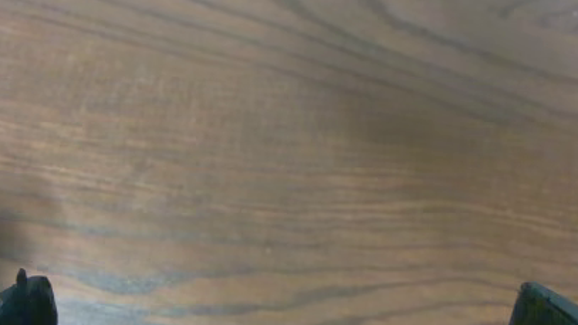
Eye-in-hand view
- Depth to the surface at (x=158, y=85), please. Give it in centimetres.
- Somewhere near 34.7 cm.
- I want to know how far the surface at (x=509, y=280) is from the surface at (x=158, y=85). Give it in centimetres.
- Close to 29.6 cm.
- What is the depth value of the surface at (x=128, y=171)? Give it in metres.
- It's roughly 0.330 m from the lens.
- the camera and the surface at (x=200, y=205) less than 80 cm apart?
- Yes
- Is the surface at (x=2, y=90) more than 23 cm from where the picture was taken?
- Yes
